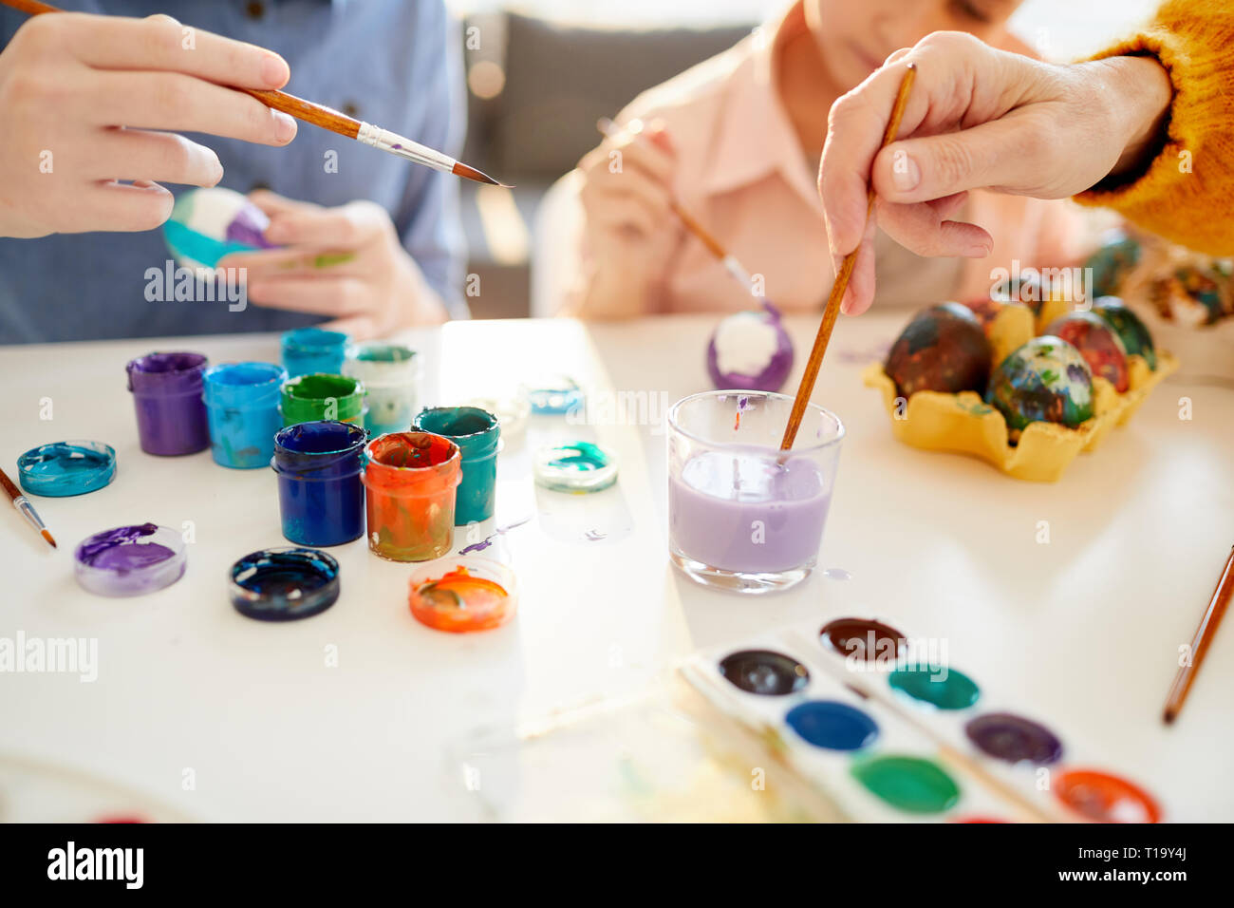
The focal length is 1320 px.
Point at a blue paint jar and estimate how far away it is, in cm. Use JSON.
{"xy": [321, 482], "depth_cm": 44.6}
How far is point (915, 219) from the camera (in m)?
0.49
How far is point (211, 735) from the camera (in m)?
0.37
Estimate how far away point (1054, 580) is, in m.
0.46
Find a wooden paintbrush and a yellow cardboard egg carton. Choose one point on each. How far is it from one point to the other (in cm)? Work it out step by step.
Wooden paintbrush: pixel (843, 282), depth ≈ 45.7 cm
Yellow cardboard egg carton: pixel (990, 424), depth ≈ 52.6 cm
Gap in the image plane ≈ 8.5 cm
Depth gap = 52.6 − 45.7 = 6.9 cm
Straight-line distance = √(gap in the image plane² + depth gap²) = √(8.5² + 6.9²) = 10.9 cm
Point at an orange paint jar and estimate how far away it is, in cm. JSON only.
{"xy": [411, 494], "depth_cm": 43.8}
